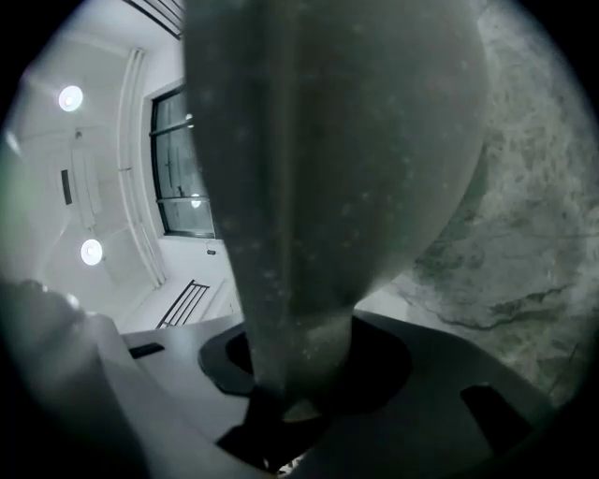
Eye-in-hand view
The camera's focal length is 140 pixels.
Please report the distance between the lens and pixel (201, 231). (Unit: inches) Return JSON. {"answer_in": 112.3}
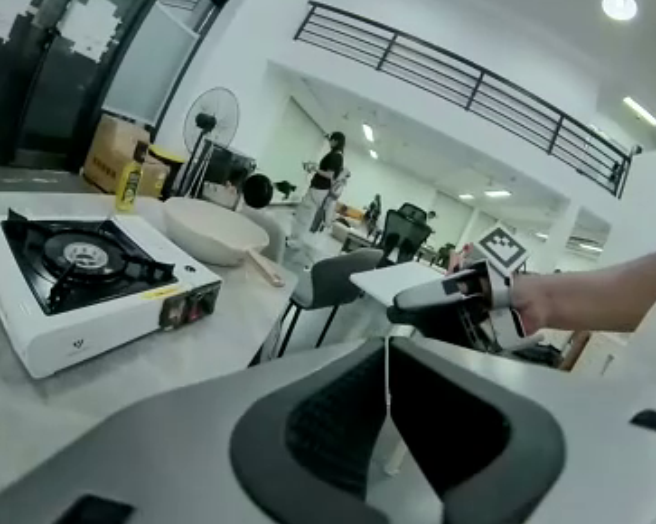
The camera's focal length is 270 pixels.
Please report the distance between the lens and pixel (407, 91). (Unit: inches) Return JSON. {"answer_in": 129.1}
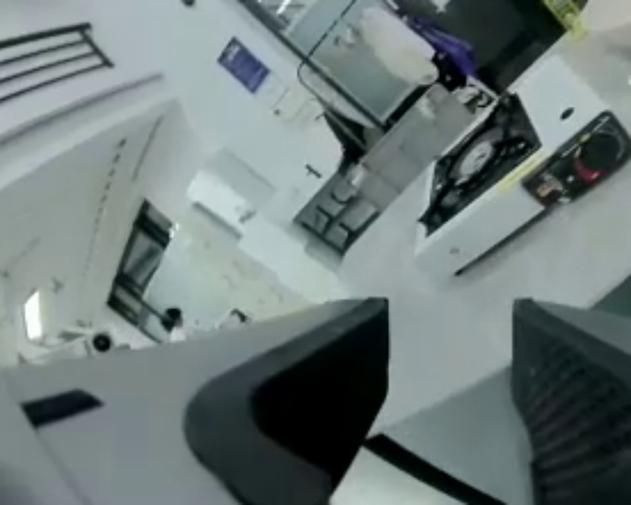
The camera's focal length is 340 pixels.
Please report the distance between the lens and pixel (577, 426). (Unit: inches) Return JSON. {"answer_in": 2.7}
